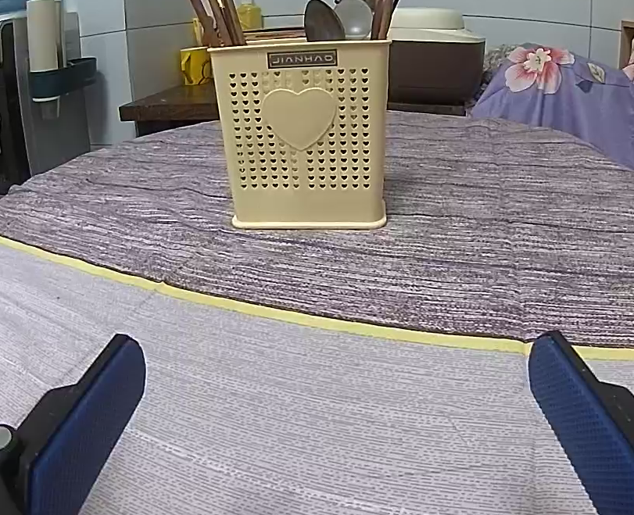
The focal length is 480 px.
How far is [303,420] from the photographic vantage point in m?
0.221

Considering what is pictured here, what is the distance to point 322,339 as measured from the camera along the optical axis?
10.81 inches

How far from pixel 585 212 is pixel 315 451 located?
0.339m

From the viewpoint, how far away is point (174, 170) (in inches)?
21.98

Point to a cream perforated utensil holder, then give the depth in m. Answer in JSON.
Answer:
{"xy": [309, 148], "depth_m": 0.372}

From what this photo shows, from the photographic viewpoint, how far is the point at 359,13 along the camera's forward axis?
368 mm

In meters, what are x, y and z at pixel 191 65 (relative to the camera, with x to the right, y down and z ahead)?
(-0.357, -0.528, 1.233)

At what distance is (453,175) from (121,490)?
0.439 m

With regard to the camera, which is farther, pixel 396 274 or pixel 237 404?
pixel 396 274

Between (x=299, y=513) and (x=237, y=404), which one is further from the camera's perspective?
(x=237, y=404)

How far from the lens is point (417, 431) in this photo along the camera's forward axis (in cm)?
20.9

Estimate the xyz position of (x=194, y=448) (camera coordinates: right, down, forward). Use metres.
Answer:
(-0.056, 0.089, 0.205)

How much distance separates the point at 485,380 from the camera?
233mm

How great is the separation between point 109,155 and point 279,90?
39.8cm

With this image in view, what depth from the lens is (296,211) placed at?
40.1cm

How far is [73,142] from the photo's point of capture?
1.107 m

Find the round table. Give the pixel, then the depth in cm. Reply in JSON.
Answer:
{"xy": [335, 477], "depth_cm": 19.0}

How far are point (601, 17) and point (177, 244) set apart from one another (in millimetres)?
1310

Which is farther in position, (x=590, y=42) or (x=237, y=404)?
(x=590, y=42)
